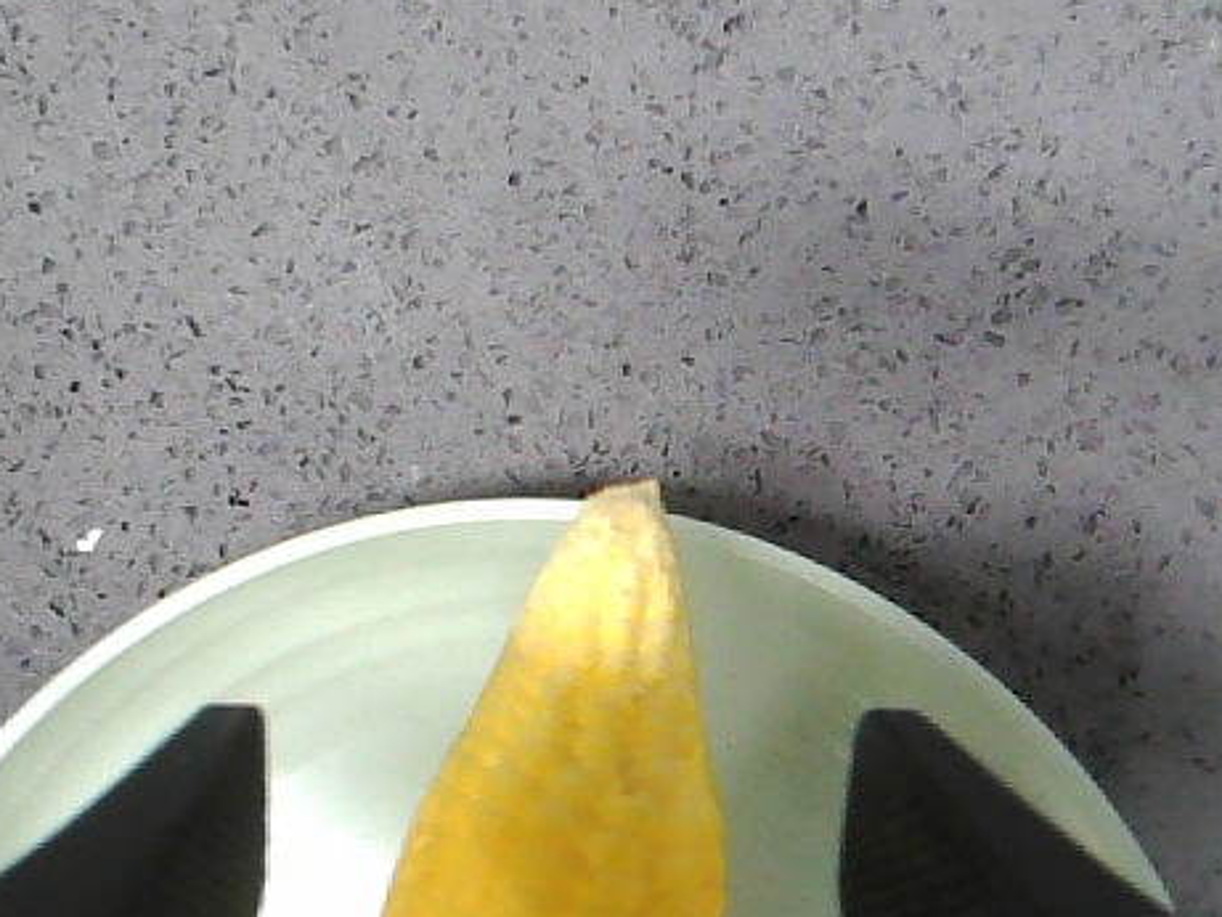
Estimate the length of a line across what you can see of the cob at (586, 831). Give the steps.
Actual size ≈ 3.7 cm
Edge pixels: (420, 810), (724, 850)
Size in the image = √((724 - 420)² + (850 - 810)²) = 307 px
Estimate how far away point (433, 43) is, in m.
0.23
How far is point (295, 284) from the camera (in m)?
0.22
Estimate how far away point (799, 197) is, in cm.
22.6
